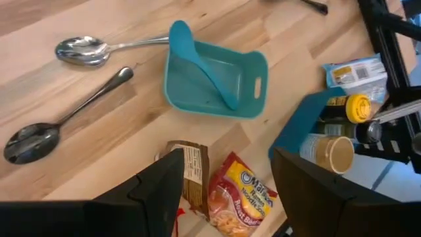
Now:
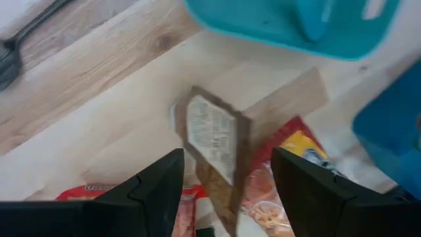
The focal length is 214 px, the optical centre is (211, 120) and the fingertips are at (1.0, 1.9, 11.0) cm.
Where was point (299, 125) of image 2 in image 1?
[234, 157]
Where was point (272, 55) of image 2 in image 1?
[212, 119]
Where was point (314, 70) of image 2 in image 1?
[237, 124]
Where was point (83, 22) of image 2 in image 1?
[101, 110]
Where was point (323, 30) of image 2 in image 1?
[237, 103]
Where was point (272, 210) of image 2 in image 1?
[228, 216]
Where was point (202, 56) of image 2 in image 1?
[173, 123]
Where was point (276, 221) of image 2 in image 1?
[232, 224]
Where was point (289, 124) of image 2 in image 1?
[229, 157]
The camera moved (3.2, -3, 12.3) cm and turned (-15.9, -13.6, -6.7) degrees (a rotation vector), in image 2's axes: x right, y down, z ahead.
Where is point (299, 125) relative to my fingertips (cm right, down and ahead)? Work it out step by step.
Same point in image 1: (234, 157)
Lens distortion: small
With the camera's turn undone = (234, 157) rotated by (15.9, 13.6, 6.7) degrees = (286, 103)
Disparity in y = 103 - 125 = -22 px
Pixels from centre = 103 - 120 = -17 px
Depth = (focal length * move down - pixels from centre * move ahead) / disparity = (214 * (-3) - (-17) * 12.3) / (-22) = (-642 - (-209.1)) / (-22) = -432.9 / (-22) = 19.7 cm
Right of the camera = (x - centre x) * depth / focal length = (299 - 211) * 19.7 / 214 = 8.1 cm
Down from the camera = (y - centre y) * depth / focal length = (125 - 120) * 19.7 / 214 = 0.5 cm
Offset = (right, down, depth) - fingertips = (8.1, 0.5, 19.7) - (1.0, 1.9, 11.0) = (7.1, -1.4, 8.7) cm
Would closing now pinch that exact spot? no
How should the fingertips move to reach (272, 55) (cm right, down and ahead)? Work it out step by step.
Same point in image 1: (212, 119)
Lens distortion: small
With the camera's turn undone = (212, 119) rotated by (15.9, 13.6, 6.7) degrees = (269, 60)
Disparity in y = 60 - 55 = 5 px, too small to triangulate
Depth: about 20.5 cm
Right of the camera = (x - centre x) * depth / focal length = (272 - 211) * 20.5 / 214 = 5.8 cm
Down from the camera = (y - centre y) * depth / focal length = (55 - 120) * 20.5 / 214 = -6.2 cm
Offset = (right, down, depth) - fingertips = (5.8, -6.2, 20.5) - (1.0, 1.9, 11.0) = (4.8, -8.1, 9.5) cm
Would closing now pinch that exact spot? no
